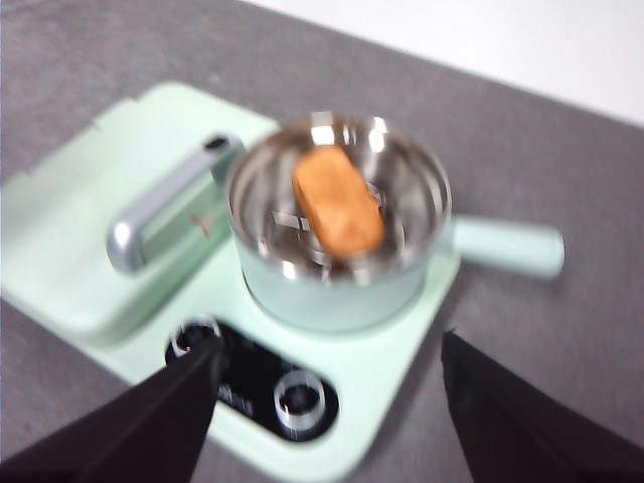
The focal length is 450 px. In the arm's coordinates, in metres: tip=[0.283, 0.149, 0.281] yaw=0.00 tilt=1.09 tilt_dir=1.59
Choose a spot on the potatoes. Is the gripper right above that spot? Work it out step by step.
Potatoes: pixel (338, 200)
Going straight down, the gripper lands: below the picture
Gap right in the picture: about 0.001 m
Gap up in the picture: about 0.173 m
Picture right, in the arm's axes = (cos(yaw), sin(yaw)) = (cos(0.00), sin(0.00)) = (1.000, 0.000)
Picture up, in the arm's axes = (-sin(yaw), cos(yaw)) = (0.000, 1.000)
Move = gap right * picture right + gap up * picture up = 0.001 * (1.000, 0.000) + 0.173 * (0.000, 1.000) = (0.001, 0.173) m
Target = tip + move = (0.283, 0.149) + (0.001, 0.173) = (0.284, 0.322) m
Distance to move = sqrt(0.001^2 + 0.173^2) = 0.173 m
Lined up (within 0.02 m)? 0.173 >= 0.02, so no
